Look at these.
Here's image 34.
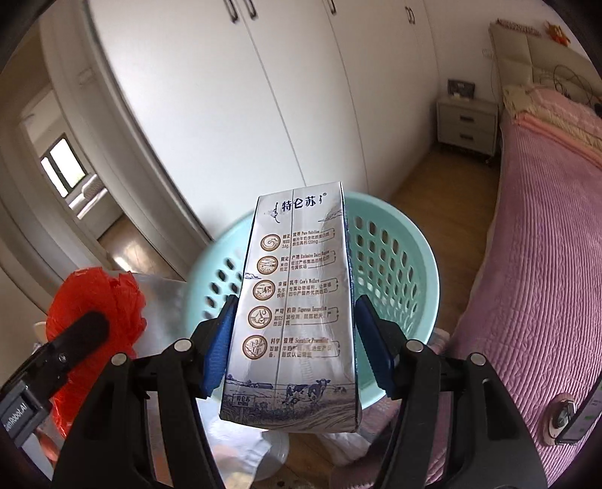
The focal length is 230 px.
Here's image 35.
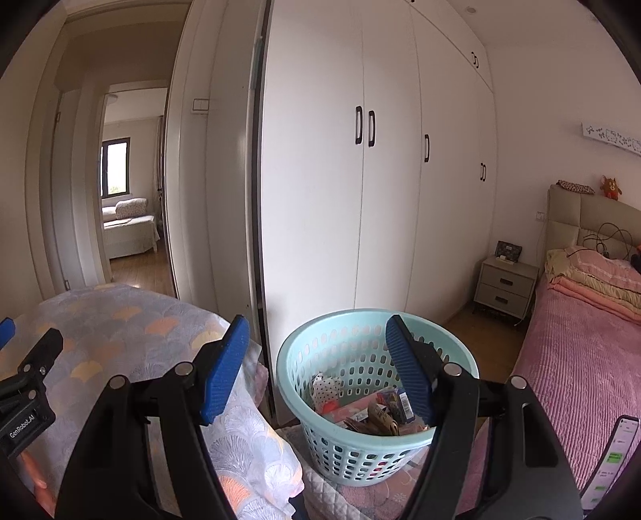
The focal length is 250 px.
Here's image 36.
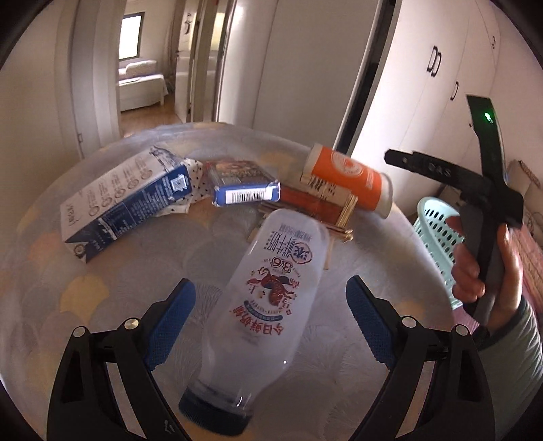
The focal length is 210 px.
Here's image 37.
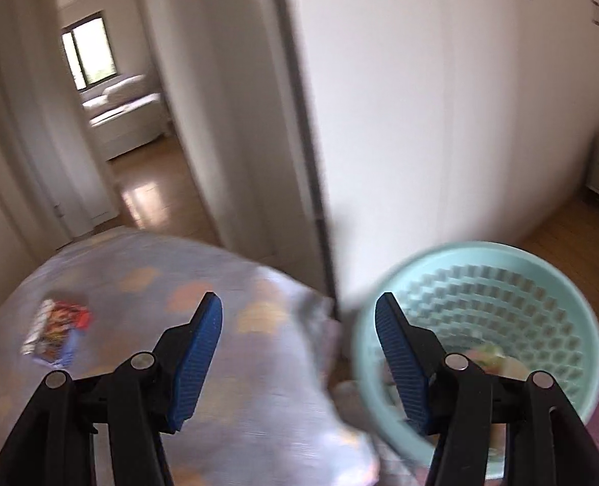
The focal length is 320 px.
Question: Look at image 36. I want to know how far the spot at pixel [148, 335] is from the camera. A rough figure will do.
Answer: 61 millimetres.

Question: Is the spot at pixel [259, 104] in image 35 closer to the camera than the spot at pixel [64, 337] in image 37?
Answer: No.

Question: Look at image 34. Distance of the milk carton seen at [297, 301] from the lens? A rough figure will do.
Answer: 101 millimetres.

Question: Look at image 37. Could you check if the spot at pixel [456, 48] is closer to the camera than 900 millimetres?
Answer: Yes.

